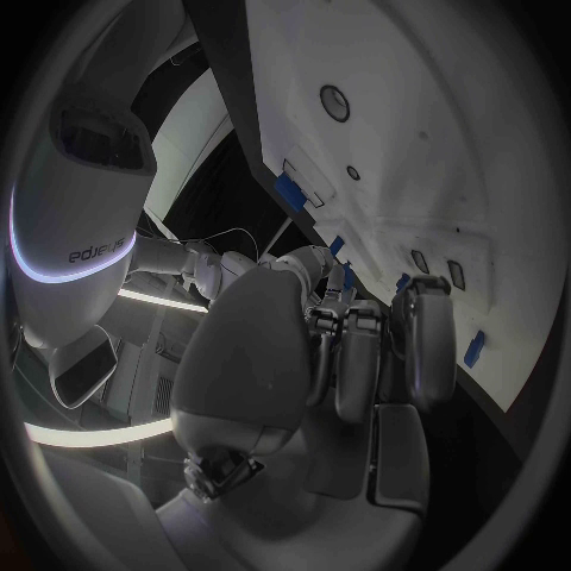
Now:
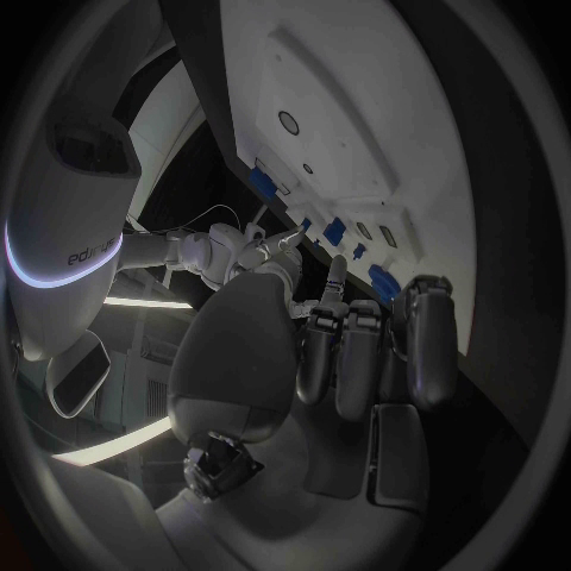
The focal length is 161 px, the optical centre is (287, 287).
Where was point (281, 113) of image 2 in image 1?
[324, 89]
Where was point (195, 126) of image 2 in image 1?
[223, 134]
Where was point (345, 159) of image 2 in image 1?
[418, 160]
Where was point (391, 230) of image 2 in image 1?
[465, 268]
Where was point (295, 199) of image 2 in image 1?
[328, 213]
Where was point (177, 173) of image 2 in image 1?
[204, 179]
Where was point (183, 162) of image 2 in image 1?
[210, 169]
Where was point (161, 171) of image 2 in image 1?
[187, 176]
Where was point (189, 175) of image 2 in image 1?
[215, 182]
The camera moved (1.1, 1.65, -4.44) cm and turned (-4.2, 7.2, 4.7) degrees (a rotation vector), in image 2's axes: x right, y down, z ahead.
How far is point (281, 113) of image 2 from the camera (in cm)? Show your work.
Same point in image 1: (324, 89)
Lens distortion: too large to triangulate
Depth by eye ≈ 10.7 cm
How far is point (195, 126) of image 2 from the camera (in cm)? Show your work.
Same point in image 1: (223, 134)
Lens distortion: too large to triangulate
Depth by eye ≈ 99.1 cm
